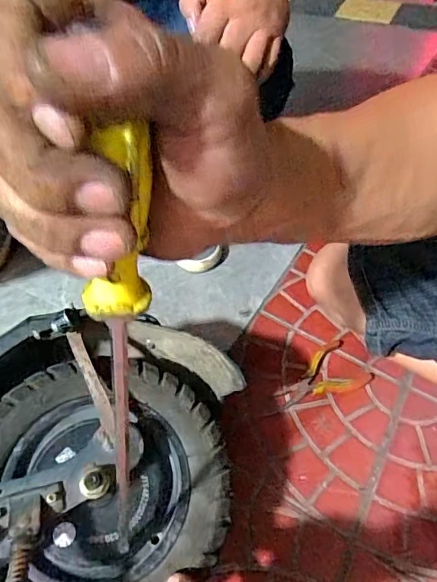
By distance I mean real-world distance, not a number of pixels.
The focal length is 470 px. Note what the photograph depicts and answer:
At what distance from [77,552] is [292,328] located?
44.6 centimetres

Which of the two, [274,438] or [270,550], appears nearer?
[270,550]

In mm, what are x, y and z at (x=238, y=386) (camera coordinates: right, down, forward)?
(21, 103, 499)

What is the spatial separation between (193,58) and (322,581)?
0.560 metres

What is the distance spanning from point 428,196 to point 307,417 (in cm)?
44.2

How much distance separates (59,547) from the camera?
41.8 cm

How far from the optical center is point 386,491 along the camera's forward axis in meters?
0.594

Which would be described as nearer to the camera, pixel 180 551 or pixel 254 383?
pixel 180 551

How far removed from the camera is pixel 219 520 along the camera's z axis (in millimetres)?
440

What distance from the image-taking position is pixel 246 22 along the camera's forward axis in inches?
18.31

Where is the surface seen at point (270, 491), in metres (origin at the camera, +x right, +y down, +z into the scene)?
(0.064, 0.249, 0.579)

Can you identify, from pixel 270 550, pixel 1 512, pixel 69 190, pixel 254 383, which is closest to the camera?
pixel 69 190

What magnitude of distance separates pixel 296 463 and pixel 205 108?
21.70 inches

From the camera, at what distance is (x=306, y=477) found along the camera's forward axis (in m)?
0.597

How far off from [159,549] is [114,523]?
49 mm

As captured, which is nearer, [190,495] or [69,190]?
[69,190]

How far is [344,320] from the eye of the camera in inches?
24.21

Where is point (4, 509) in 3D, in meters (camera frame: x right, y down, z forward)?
(-0.182, 0.185, 0.396)

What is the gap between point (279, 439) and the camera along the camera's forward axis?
0.629 m

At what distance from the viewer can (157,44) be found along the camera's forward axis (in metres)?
0.129

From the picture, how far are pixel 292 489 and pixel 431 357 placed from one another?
0.779 ft

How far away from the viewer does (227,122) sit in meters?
0.154

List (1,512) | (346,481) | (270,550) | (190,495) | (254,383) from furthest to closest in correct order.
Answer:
(254,383)
(346,481)
(270,550)
(190,495)
(1,512)
